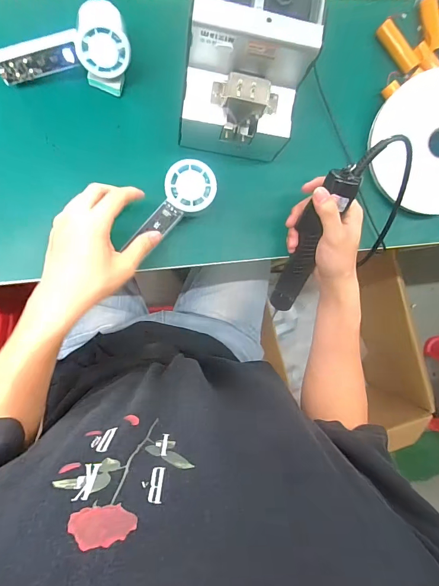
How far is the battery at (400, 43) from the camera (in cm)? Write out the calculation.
Edge pixels: (381, 24), (414, 70)
True size ≈ 7.8 cm
Size in the image = √((414 - 381)² + (70 - 24)²) = 57 px
Focal length ≈ 350 px
Distance = focal length · true size / size in the image = 350 · 7.8 / 57 = 47.9 cm
